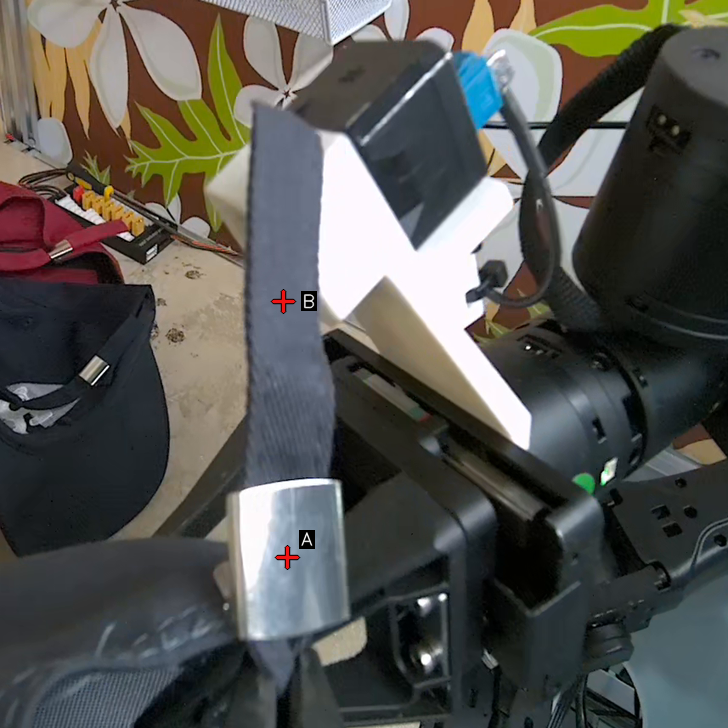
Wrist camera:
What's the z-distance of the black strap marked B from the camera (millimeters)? 88 mm
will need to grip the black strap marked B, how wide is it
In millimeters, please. 12 mm
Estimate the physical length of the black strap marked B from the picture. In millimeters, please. 54 mm
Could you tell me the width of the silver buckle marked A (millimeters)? 18 mm
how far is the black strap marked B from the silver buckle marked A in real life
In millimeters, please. 36 mm
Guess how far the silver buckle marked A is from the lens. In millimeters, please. 86 mm
